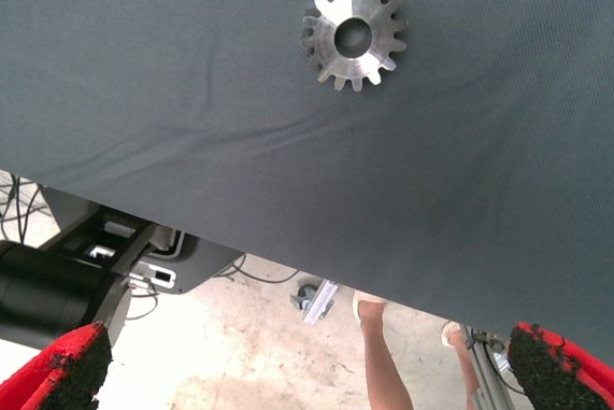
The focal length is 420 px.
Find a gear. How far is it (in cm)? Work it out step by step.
Pixel: (358, 15)
Endpoints: (308, 50), (396, 19)
Apparent size = sqrt((396 - 308)^2 + (50 - 19)^2) = 93 px
True size ≈ 3.6 cm
Distance = focal length * true size / apparent size = 420 * 3.6 / 93 = 16.3 cm
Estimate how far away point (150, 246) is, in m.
0.866
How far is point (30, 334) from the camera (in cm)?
50.3
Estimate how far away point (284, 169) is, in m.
0.228
